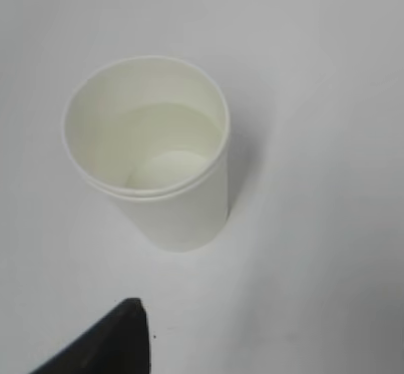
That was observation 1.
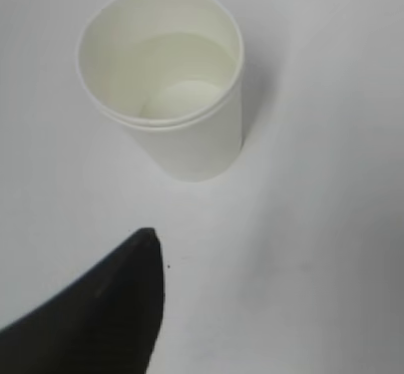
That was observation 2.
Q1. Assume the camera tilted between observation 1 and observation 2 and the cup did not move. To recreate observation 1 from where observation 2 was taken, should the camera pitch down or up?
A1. up

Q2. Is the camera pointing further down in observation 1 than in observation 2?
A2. no

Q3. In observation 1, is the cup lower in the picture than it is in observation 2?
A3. yes

